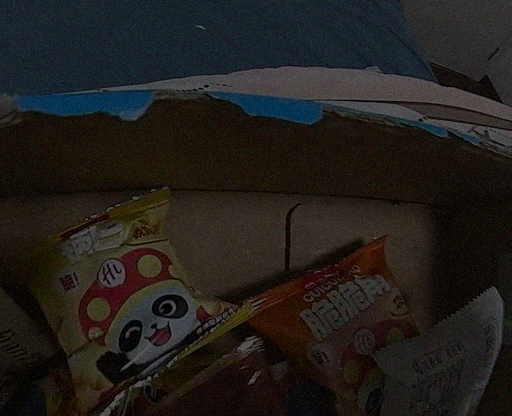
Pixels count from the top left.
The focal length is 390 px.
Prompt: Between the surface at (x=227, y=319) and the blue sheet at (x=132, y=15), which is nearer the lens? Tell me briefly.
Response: Closer: the surface at (x=227, y=319)

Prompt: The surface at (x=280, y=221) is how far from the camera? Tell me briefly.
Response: Roughly 7.6 in from the viewpoint.

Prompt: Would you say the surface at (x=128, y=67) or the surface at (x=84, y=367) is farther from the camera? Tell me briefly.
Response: Probably the surface at (x=128, y=67).

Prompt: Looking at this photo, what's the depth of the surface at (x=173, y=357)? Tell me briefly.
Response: Roughly 5.2 in from the viewpoint.

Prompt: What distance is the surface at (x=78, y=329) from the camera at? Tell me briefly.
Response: 4.9 in or so.

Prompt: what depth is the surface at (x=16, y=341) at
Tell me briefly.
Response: Maybe 4.8 in.

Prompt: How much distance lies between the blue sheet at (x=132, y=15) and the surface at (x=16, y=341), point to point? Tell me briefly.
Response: About 31.4 in apart.

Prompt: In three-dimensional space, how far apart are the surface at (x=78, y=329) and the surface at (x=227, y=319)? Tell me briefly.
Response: Somewhere around 2.3 in.

